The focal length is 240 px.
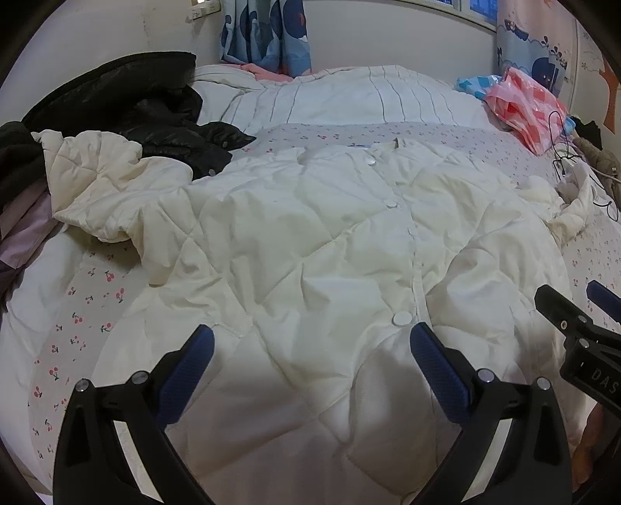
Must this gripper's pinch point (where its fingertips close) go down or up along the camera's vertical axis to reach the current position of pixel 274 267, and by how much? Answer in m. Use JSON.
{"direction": "up", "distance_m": 0.029}

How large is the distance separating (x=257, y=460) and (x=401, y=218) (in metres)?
0.233

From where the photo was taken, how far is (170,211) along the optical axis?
0.188 meters

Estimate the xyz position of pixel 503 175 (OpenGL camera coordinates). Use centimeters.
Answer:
(34.1, 14.9, -30.0)

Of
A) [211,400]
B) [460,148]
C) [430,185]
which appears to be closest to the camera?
[211,400]

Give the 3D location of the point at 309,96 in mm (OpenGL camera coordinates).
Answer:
(-4, 454, -554)

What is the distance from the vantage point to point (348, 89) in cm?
57.1

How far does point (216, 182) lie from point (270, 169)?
5.6 centimetres

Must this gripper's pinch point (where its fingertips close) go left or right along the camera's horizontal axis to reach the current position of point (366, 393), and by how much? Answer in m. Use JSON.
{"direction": "right", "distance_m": 0.034}

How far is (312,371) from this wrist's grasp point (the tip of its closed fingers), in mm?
39

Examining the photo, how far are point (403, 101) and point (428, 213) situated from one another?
0.499 metres

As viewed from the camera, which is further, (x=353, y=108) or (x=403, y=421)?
(x=353, y=108)

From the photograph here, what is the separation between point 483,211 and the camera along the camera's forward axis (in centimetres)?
21.7

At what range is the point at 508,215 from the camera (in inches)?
7.67

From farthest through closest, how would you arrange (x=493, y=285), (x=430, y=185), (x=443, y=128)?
(x=443, y=128) → (x=430, y=185) → (x=493, y=285)

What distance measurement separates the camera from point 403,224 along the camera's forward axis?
0.711 feet

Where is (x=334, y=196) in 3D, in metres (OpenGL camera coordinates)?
(0.020, 0.054, -0.200)

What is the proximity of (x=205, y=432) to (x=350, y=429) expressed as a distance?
0.090 meters

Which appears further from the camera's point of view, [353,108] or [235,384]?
[353,108]

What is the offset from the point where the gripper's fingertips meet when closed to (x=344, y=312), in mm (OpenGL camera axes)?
(23, -2, -30)

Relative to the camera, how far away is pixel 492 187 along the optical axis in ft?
0.751

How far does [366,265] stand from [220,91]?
697 mm

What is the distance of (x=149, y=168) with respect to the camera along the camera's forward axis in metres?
0.277

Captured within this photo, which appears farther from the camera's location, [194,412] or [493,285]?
[493,285]

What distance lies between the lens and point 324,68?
74.4 cm

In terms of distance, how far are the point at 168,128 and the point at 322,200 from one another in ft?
1.129

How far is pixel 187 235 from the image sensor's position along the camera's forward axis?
0.193m
